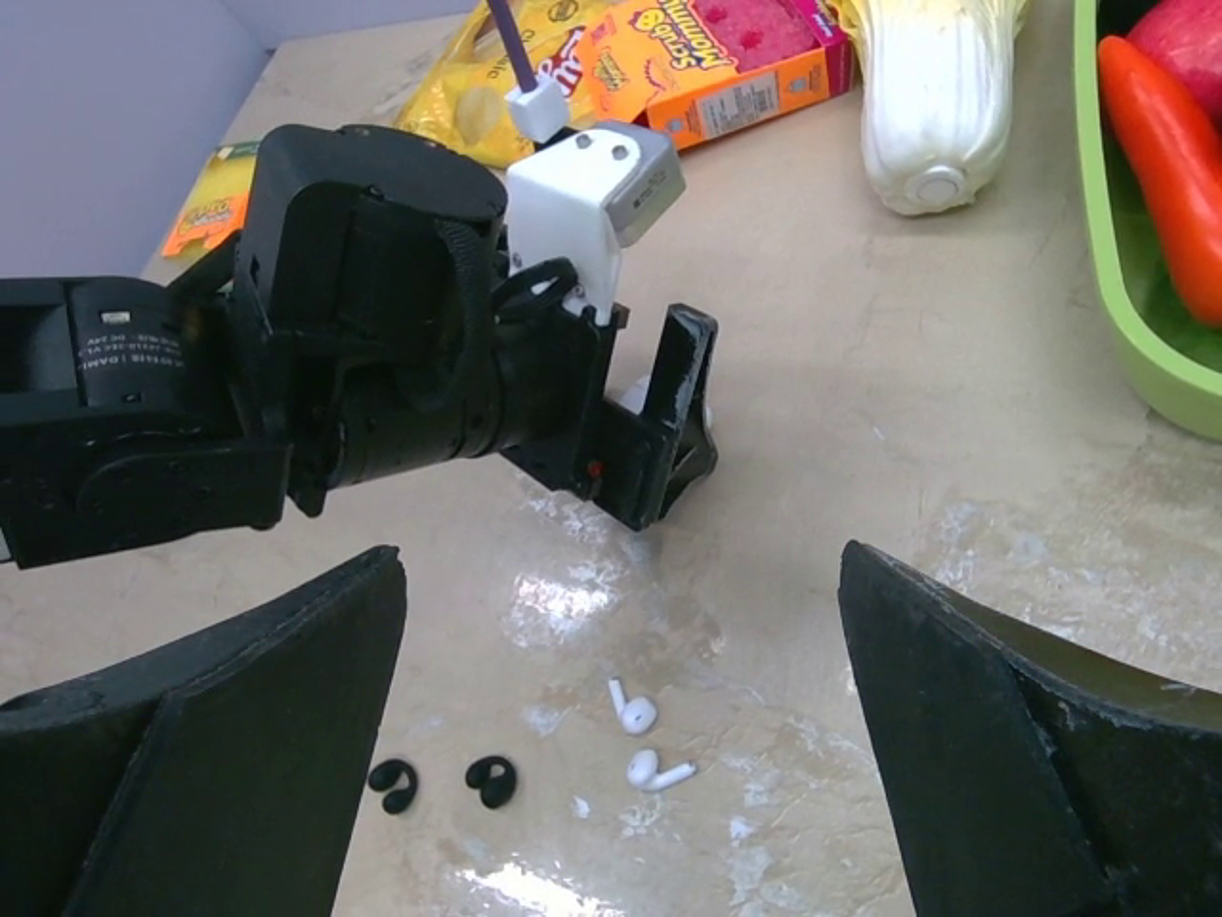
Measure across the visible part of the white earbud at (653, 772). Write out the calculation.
Physical size ≈ 2.5 cm
Edges: (629, 764), (680, 781)
Apparent size = √((680 - 629)² + (781 - 764)²) = 54 px
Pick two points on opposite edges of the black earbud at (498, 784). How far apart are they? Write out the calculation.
Physical size ≈ 2.5 cm
Edges: (478, 762), (511, 799)
Apparent size = √((511 - 478)² + (799 - 762)²) = 50 px
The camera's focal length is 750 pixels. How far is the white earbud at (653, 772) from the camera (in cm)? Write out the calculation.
Depth = focal length · physical size / apparent size = 750 · 2.5 / 54 = 34.7 cm
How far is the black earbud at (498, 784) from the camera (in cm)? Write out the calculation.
Depth = focal length · physical size / apparent size = 750 · 2.5 / 50 = 37.5 cm
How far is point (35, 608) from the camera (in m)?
0.559
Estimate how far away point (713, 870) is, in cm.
33.0
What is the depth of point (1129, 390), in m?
0.350
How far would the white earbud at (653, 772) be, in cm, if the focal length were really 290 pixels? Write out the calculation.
Depth = focal length · physical size / apparent size = 290 · 2.5 / 54 = 13.4 cm
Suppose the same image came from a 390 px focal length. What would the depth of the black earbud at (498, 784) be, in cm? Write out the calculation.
Depth = focal length · physical size / apparent size = 390 · 2.5 / 50 = 19.5 cm
